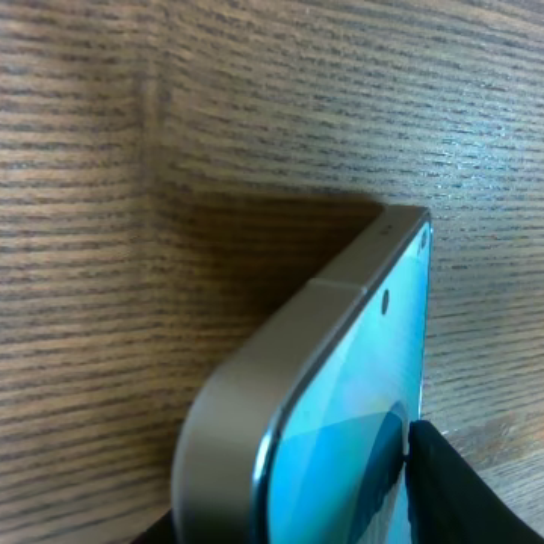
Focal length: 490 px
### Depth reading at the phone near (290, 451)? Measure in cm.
5.2 cm

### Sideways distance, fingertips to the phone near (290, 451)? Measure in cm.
left: 0.4 cm

